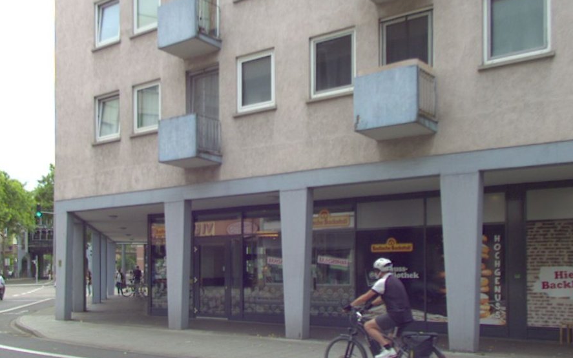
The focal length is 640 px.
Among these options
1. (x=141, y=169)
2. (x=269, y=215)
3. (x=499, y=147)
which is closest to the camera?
(x=499, y=147)

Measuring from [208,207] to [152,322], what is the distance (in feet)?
13.0

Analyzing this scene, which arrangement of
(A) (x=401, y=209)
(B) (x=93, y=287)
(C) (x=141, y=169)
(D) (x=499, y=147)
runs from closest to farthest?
1. (D) (x=499, y=147)
2. (A) (x=401, y=209)
3. (C) (x=141, y=169)
4. (B) (x=93, y=287)

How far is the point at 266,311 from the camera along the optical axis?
18.6 meters

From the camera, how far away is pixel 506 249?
49.7ft

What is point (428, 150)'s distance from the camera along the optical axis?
13.2 metres

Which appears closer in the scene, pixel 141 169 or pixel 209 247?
pixel 141 169

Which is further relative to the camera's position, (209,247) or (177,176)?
(209,247)

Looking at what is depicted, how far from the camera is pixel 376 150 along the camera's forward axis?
45.5ft

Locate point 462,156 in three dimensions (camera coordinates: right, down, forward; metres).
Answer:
(3.32, -0.38, 12.86)

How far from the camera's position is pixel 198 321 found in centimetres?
1875

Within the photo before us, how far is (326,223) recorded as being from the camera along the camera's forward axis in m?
17.8

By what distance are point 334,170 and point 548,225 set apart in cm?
482

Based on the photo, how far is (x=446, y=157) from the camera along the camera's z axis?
13.0 meters

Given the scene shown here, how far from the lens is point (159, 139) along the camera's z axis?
16.2 meters

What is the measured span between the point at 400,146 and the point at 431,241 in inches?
140

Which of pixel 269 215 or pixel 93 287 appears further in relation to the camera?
pixel 93 287

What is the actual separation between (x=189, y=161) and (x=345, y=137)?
13.5 ft

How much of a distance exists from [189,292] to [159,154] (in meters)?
3.76

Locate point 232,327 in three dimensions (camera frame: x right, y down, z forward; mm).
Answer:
(-1458, 3853, 16899)

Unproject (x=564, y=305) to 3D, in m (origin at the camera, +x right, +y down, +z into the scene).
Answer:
(5.92, 2.67, 14.34)

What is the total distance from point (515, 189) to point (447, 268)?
2315 mm

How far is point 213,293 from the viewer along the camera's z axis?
803 inches
